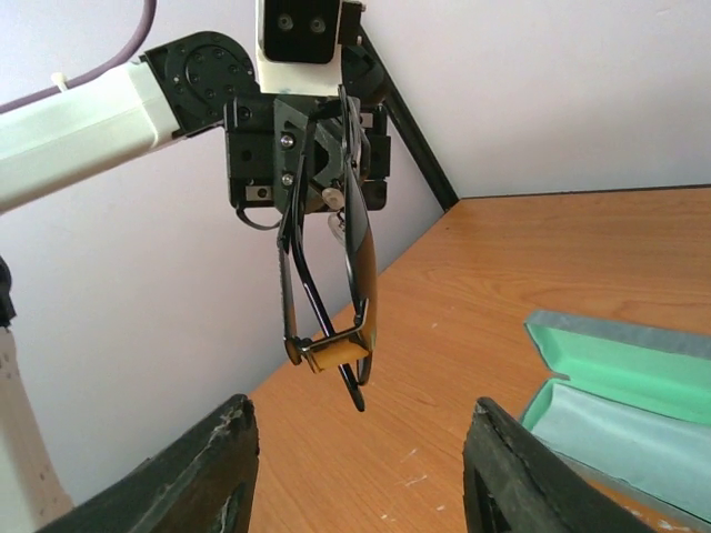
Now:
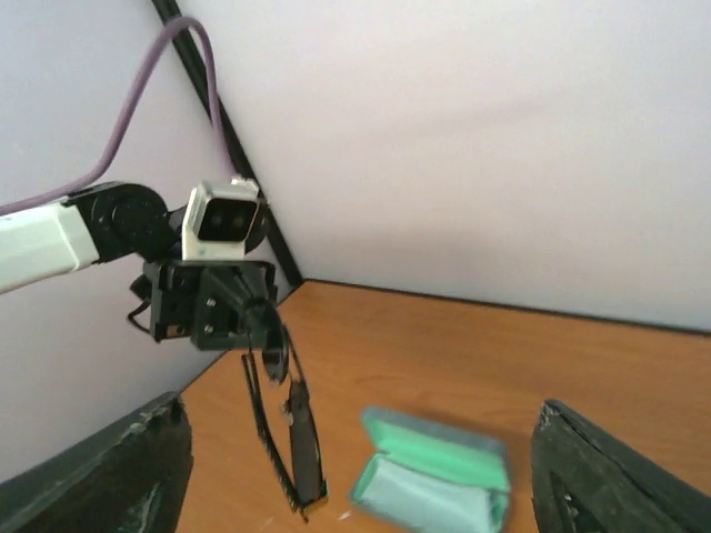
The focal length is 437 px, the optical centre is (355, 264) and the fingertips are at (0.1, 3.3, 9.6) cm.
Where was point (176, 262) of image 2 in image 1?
[246, 91]
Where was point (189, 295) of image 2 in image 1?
[263, 138]
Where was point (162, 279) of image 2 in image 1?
[229, 118]
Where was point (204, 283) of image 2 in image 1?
[278, 115]
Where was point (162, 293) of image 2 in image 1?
[229, 137]
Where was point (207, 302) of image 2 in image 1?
[281, 141]
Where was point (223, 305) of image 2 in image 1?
[303, 143]
